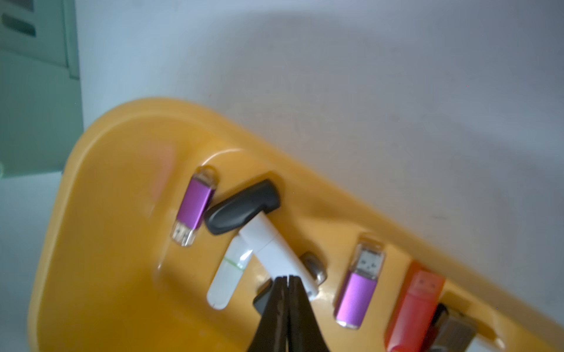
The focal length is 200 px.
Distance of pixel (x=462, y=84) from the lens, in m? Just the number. 0.103
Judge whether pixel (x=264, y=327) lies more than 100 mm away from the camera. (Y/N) N
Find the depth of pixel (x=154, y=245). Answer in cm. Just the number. 14.4
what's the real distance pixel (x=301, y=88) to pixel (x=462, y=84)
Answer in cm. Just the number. 8.4
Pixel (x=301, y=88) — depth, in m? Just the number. 0.117
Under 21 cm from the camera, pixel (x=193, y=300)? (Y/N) Y
